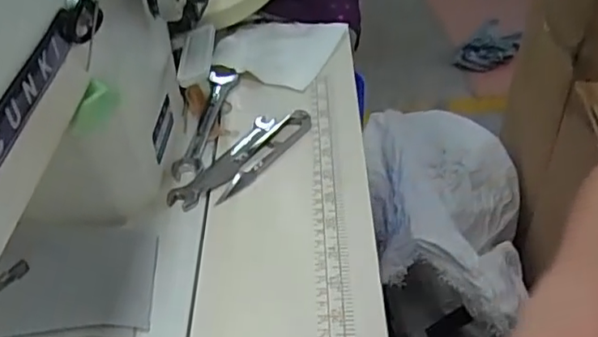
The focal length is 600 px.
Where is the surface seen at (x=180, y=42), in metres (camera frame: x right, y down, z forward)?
(-0.097, -0.103, 0.489)

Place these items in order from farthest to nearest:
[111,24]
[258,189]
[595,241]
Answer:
[111,24] → [258,189] → [595,241]

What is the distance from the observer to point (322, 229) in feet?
1.395

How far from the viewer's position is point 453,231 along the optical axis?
0.828 meters

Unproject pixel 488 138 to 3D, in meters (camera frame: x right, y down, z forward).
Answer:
(0.393, -0.063, 1.245)

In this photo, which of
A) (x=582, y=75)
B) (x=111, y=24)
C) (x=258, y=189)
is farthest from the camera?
(x=582, y=75)

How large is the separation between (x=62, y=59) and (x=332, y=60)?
0.317 meters

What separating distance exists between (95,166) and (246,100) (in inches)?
7.40

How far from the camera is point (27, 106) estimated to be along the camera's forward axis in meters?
0.260

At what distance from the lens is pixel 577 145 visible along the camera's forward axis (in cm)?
102.4

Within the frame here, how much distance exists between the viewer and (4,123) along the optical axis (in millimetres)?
241

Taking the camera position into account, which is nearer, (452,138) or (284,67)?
(284,67)

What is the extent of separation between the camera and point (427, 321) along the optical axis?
109.2 cm

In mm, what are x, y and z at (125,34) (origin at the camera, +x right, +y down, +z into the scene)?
(-150, -116, 518)

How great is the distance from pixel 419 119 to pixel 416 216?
459mm

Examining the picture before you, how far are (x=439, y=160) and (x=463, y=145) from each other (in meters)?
0.073

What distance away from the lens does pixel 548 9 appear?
105.2 cm

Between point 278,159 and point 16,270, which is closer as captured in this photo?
point 16,270

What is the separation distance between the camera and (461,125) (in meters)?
1.282

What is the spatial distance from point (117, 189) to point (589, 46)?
0.747 m

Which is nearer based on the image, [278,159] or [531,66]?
[278,159]

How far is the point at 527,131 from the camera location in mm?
1326

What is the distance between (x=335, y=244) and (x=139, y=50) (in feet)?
0.840
